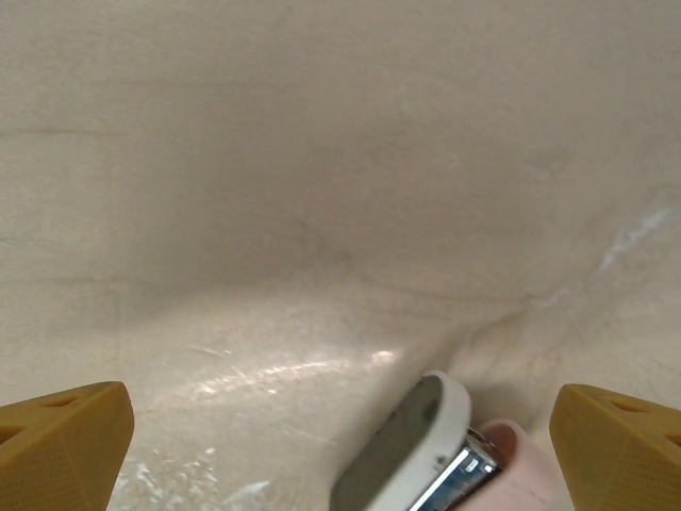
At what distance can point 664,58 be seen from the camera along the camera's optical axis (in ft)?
0.35

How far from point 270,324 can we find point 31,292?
0.07 m

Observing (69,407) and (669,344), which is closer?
(69,407)

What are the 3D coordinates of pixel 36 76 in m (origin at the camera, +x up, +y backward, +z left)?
(0.049, -0.114, 0.083)

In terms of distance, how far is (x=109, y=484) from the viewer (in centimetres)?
8.8

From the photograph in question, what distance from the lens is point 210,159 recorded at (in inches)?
4.60

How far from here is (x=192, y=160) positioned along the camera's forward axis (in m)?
0.12

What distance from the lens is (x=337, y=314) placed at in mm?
124

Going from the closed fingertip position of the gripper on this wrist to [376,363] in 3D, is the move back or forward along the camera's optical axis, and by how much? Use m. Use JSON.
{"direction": "forward", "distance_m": 0.033}

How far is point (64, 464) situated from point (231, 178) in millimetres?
75

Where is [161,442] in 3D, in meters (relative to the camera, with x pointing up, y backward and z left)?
(-0.062, -0.136, 0.058)

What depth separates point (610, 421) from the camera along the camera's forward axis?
0.246 ft

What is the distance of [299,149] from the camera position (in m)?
0.12

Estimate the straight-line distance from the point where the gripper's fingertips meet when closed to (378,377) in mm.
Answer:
36

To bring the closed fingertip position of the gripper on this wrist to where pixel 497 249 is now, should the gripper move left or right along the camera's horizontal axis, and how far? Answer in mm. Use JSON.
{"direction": "right", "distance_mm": 44}

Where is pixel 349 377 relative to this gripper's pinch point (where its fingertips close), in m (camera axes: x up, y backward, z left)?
(-0.004, -0.034, -0.003)

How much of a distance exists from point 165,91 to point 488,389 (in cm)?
12.7

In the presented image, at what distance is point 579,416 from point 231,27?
123 millimetres

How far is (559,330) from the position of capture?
0.400ft

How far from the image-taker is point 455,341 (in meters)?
0.12

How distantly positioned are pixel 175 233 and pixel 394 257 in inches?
2.52

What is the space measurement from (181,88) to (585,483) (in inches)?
5.21

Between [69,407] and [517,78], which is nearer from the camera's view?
[69,407]

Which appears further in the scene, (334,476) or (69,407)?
(334,476)

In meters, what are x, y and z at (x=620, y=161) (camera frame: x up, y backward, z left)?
(0.025, -0.111, -0.076)
